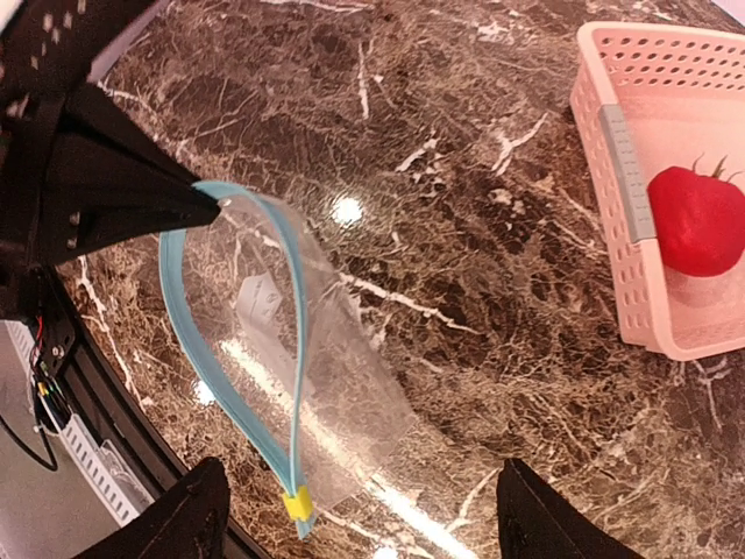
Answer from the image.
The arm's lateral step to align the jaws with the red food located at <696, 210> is 0.197m right.
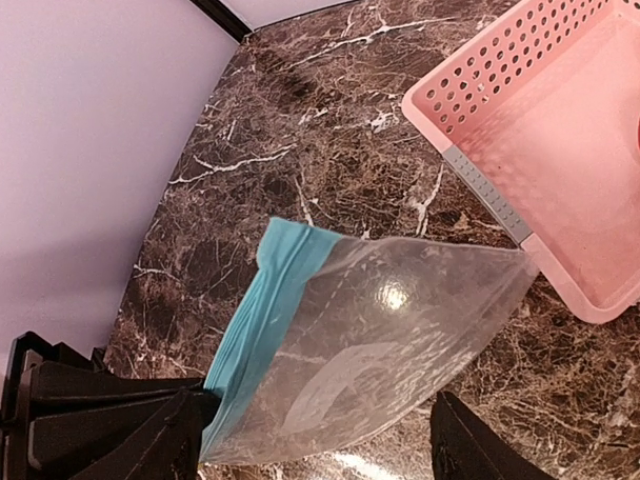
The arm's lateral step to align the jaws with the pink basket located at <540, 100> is 0.203m right.
